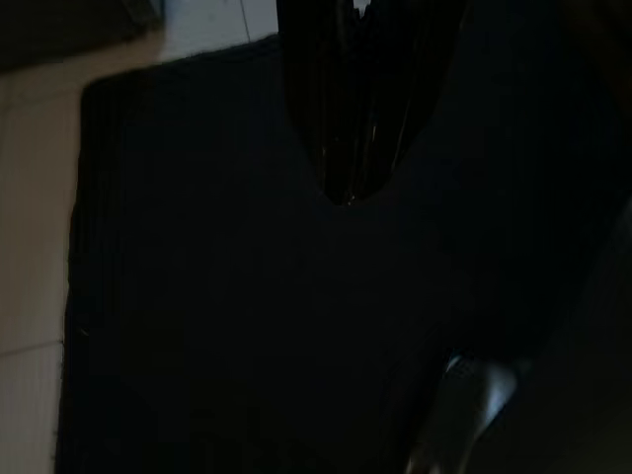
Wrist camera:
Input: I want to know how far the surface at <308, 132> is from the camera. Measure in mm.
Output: Its depth is about 87 mm.
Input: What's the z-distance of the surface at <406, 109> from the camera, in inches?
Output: Somewhere near 2.9 in.
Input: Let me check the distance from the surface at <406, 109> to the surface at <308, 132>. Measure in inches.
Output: ~0.9 in
